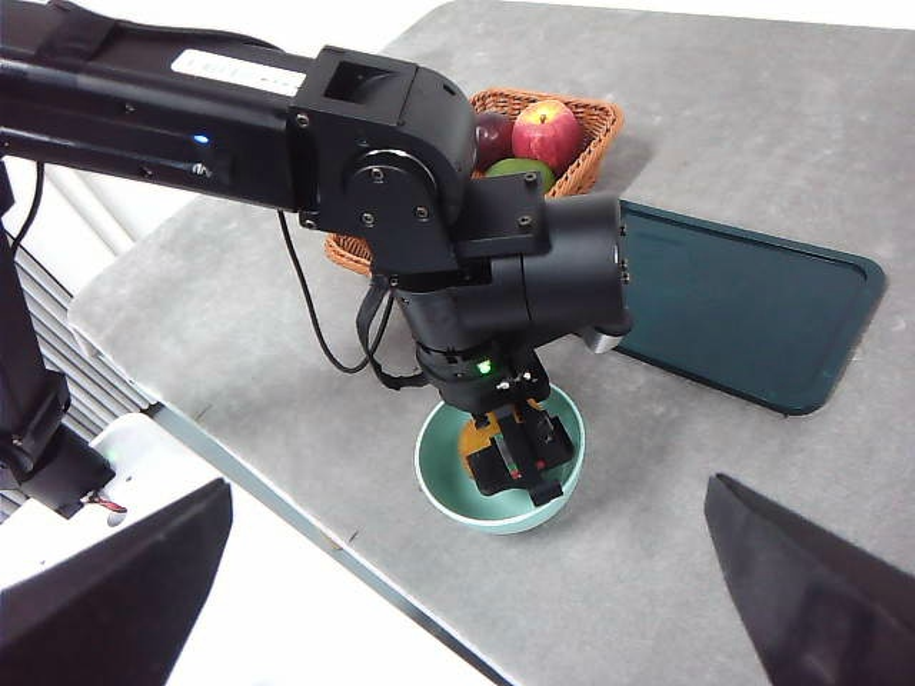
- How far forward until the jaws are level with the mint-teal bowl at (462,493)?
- 0.292 meters
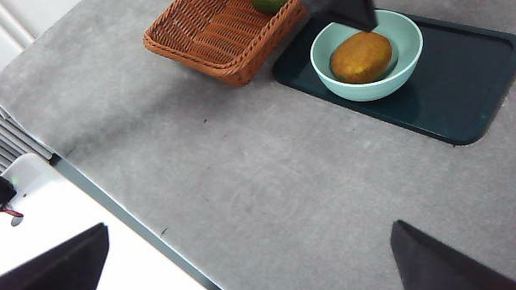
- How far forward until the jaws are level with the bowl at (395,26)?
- 0.367 meters
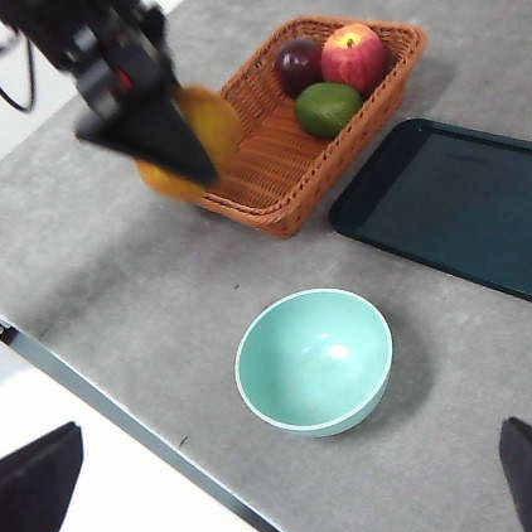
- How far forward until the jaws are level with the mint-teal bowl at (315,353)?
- 0.322 meters
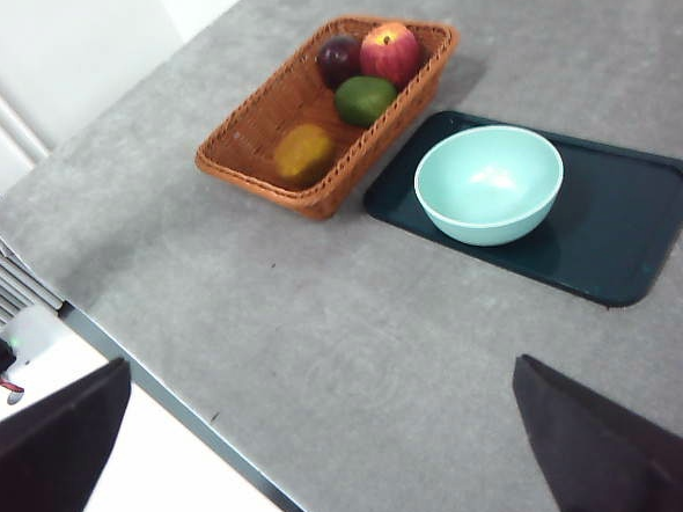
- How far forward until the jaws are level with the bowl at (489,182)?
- 0.385 meters
